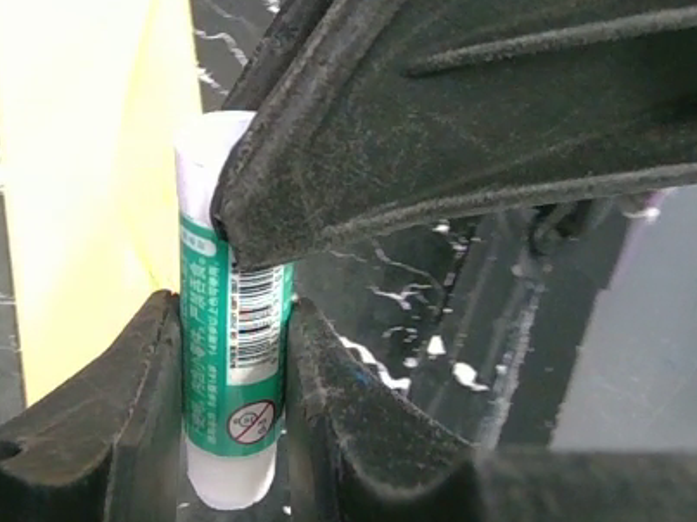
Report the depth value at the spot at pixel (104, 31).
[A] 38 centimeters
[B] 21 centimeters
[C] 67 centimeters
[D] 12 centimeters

A

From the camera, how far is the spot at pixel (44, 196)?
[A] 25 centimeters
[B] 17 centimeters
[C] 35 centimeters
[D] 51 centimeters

C

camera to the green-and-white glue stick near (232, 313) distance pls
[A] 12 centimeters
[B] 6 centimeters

A

